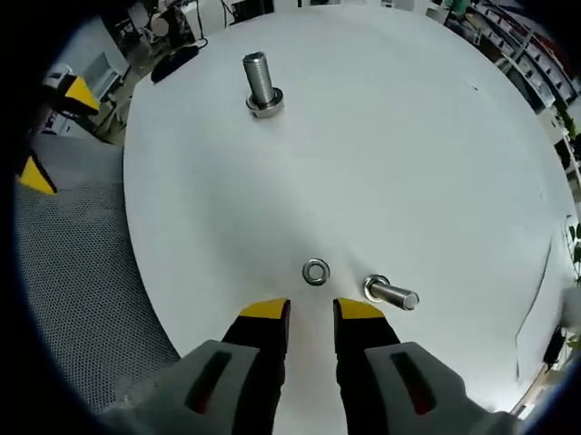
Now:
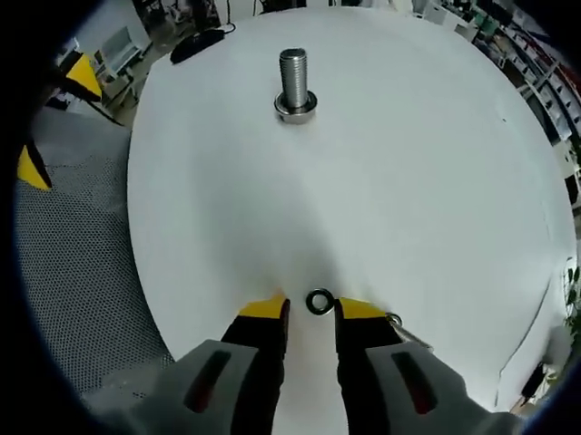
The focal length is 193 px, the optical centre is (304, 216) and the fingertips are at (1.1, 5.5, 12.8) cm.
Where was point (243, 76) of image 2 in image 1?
[218, 84]
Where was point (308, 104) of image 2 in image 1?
[275, 99]
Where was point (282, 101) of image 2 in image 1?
[253, 100]
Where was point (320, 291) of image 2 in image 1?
[317, 262]
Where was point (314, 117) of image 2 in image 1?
[283, 109]
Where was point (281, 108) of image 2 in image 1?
[253, 105]
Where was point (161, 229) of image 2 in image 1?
[159, 231]
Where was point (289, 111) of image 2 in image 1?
[259, 107]
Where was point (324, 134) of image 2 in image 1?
[295, 124]
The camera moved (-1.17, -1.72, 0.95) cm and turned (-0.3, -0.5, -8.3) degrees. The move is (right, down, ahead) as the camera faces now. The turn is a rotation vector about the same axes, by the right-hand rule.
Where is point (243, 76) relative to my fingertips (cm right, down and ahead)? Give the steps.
Match in image 1: (218, 84)
Lens distortion: too large to triangulate
Depth by eye ~ 17.6 cm
Right of the camera ~ -7.3 cm
Down from the camera ~ -16.8 cm
Offset = (right, down, depth) - fingertips = (-7.3, -16.8, 17.6) - (1.1, 5.5, 12.8) = (-8.4, -22.3, 4.8) cm
Between the fingers? no
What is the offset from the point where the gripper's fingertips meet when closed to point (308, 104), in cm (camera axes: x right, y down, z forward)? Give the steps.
Match in image 1: (275, 99)
Lens distortion: too large to triangulate
Depth by eye ~ 14.0 cm
Right of the camera ~ 0.3 cm
Down from the camera ~ -9.3 cm
Offset = (right, down, depth) - fingertips = (0.3, -9.3, 14.0) - (1.1, 5.5, 12.8) = (-0.8, -14.8, 1.2) cm
Between the fingers? no
